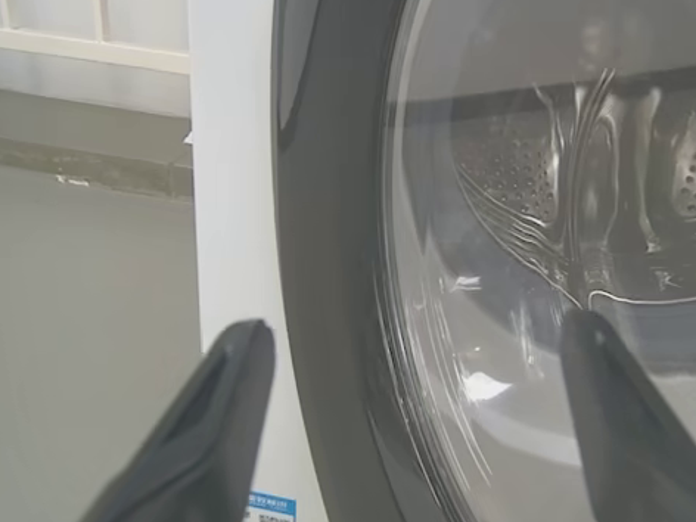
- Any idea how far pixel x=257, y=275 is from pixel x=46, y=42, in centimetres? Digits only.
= 98.0
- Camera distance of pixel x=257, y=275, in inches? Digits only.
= 19.0
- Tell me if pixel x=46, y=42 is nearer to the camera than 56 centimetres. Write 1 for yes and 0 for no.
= 0
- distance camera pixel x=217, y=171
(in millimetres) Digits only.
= 465
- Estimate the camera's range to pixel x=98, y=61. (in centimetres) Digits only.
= 126.8
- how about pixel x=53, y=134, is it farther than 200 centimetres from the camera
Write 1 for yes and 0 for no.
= 0
